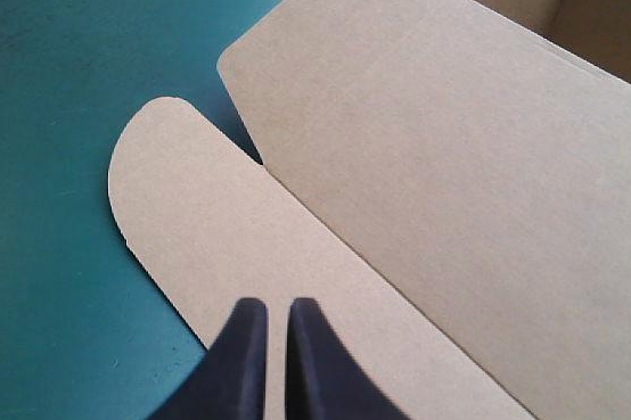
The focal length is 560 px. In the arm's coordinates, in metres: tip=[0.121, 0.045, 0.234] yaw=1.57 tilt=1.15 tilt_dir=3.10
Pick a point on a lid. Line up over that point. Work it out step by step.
Lid: pixel (433, 148)
Going straight down, the gripper lands: below the image
Gap right in the image ≈ 0.111 m
Gap up in the image ≈ 0.202 m
Image right, in the arm's axes = (cos(yaw), sin(yaw)) = (cos(1.57), sin(1.57)) = (0.001, 1.000)
Image up, in the arm's axes = (-sin(yaw), cos(yaw)) = (-1.000, 0.001)
Move = gap right · image right + gap up · image up = 0.111 · (0.001, 1.000) + 0.202 · (-1.000, 0.001) = (-0.202, 0.111) m
Target = tip + move = (0.121, 0.045) + (-0.202, 0.111) = (-0.081, 0.156) m
Length of the move = √((-0.202)² + 0.111²) = 0.230 m
Lined up before moving (within 0.02 m)? 0.230 ≥ 0.02, so no
